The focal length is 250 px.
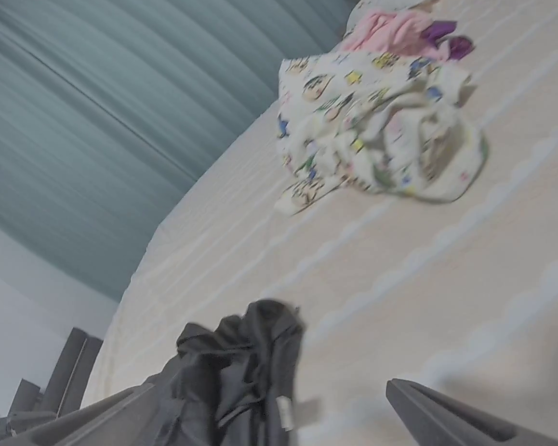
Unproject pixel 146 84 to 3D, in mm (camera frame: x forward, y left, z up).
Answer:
(1348, 792, 882)

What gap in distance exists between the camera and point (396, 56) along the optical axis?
12.30 inches

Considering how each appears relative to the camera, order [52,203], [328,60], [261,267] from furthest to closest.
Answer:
[52,203] > [328,60] > [261,267]

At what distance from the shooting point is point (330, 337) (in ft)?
0.595

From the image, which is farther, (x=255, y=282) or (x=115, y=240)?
(x=115, y=240)

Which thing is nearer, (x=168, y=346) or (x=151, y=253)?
(x=168, y=346)

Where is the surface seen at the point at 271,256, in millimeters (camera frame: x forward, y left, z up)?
(319, 9, -43)

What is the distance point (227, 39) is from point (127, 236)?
63.01 inches

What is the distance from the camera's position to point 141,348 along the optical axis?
1.480 feet

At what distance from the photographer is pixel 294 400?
0.161m

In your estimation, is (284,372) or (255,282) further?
(255,282)

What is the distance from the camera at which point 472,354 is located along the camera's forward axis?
4.14 inches

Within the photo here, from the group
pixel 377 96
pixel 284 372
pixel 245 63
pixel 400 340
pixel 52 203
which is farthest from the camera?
pixel 52 203

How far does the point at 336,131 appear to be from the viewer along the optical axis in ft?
0.901

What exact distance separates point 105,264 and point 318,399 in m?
2.407

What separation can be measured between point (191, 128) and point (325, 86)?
140.6 centimetres

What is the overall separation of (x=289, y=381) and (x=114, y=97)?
72.04 inches

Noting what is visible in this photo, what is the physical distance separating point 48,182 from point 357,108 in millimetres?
2251

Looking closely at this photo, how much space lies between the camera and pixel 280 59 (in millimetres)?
1396

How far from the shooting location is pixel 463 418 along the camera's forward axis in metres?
0.049

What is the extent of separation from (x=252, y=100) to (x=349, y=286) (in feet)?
5.077

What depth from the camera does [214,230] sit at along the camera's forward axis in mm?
556

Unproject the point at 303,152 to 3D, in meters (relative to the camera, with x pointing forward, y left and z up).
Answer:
(0.346, -0.034, 0.098)
